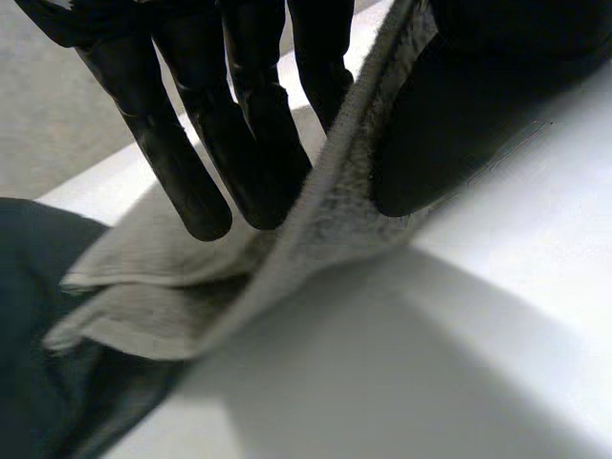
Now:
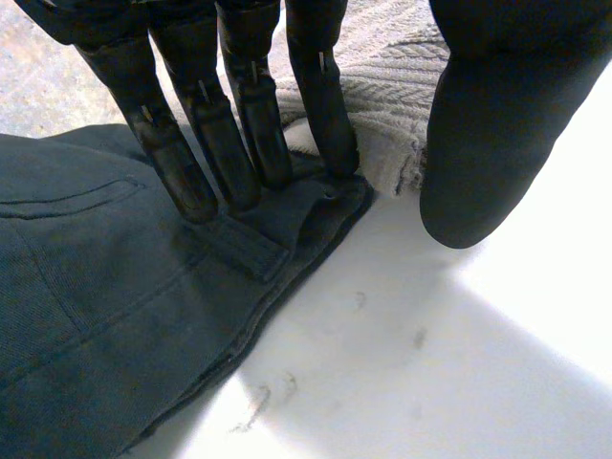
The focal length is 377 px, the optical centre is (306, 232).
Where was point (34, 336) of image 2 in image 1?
out of view
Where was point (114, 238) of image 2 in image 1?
out of view
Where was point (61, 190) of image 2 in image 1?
out of view
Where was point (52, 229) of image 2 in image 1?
out of view
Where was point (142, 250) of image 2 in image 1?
out of view
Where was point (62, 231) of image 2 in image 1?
out of view
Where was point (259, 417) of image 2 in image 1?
out of view
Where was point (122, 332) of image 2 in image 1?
out of view
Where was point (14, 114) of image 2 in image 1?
out of view
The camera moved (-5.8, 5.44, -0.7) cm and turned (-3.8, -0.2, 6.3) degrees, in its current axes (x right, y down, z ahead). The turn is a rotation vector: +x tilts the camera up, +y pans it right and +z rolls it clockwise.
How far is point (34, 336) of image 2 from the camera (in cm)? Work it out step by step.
In image 1: out of view, so can't triangulate
Depth ~ 11.0 cm
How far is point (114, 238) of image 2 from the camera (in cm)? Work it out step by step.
In image 1: out of view, so can't triangulate
Depth ~ 14.8 cm
